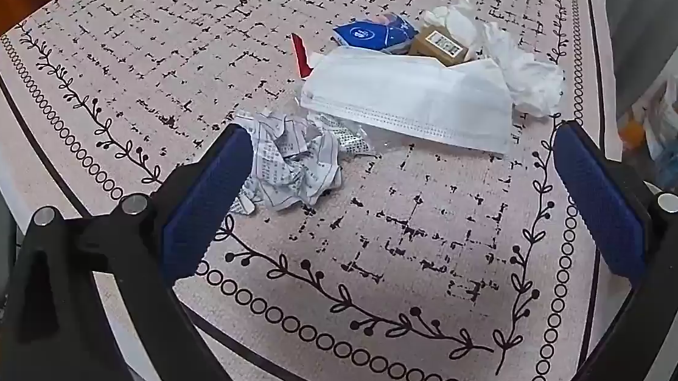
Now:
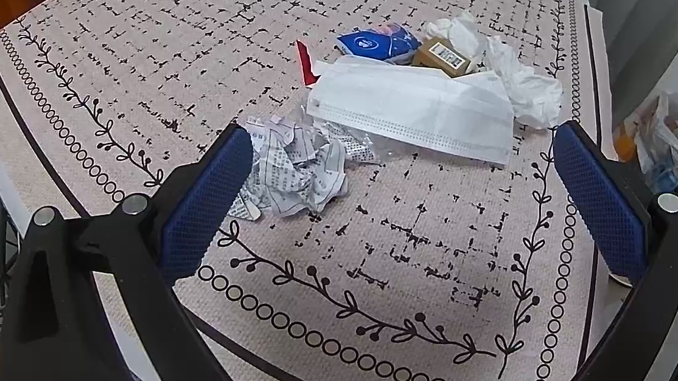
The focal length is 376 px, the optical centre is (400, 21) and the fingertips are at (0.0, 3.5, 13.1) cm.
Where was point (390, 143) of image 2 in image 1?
[385, 134]
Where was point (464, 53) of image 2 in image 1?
[462, 40]
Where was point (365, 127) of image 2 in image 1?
[359, 119]
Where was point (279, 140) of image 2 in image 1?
[269, 132]
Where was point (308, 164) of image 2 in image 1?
[300, 157]
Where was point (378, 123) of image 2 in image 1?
[373, 113]
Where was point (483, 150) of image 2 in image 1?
[481, 139]
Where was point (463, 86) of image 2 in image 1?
[459, 75]
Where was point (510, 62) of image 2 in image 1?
[509, 49]
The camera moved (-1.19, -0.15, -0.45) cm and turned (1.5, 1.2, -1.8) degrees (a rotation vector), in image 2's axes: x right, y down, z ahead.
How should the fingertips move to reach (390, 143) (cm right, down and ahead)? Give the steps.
Match in image 1: (385, 134)
Lens distortion: small
Corrected for the turn = (385, 134) rotated by (-1.5, -1.2, 1.8) degrees = (373, 144)
Parallax in x = 373 - 390 = -17 px
Pixels from centre = 373 - 400 = -27 px
Depth = (focal length * move right - pixels from centre * move ahead) / parallax = (376 * (-1.19) - (-27) * (-0.45)) / (-17) = (-447.44 - 12.15) / (-17) = -459.59 / (-17) = 27.0 cm
Right of the camera ~ -0.7 cm
Down from the camera ~ 9.1 cm
From the fingertips = (right, down, depth) - fingertips = (-0.7, 9.1, 27.0) - (0.0, 3.5, 13.1) = (-0.7, 5.6, 13.9) cm
Is that point where the fingertips would close? no
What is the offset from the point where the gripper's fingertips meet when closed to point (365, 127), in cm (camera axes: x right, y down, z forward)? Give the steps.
Match in image 1: (359, 119)
Lens distortion: small
Corrected for the turn = (359, 119) rotated by (-1.5, -1.2, 1.8) degrees = (347, 128)
Parallax in x = 347 - 365 = -18 px
Pixels from centre = 347 - 400 = -53 px
Depth = (focal length * move right - pixels from centre * move ahead) / parallax = (376 * (-1.19) - (-53) * (-0.45)) / (-18) = (-447.44 - 23.85) / (-18) = -471.29 / (-18) = 26.2 cm
Right of the camera ~ -2.5 cm
Down from the camera ~ 7.7 cm
From the fingertips = (right, down, depth) - fingertips = (-2.5, 7.7, 26.2) - (0.0, 3.5, 13.1) = (-2.5, 4.2, 13.1) cm
Is that point where the fingertips would close? no
